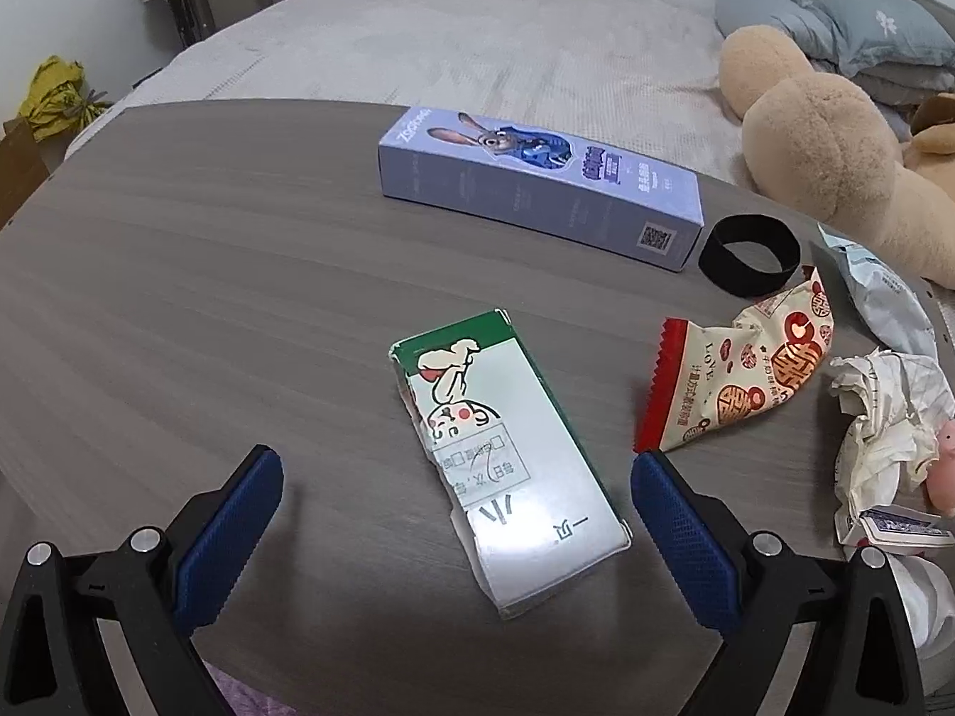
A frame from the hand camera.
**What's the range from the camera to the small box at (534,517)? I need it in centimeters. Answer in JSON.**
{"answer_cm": 9.9}

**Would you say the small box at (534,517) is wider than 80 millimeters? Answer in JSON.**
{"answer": false}

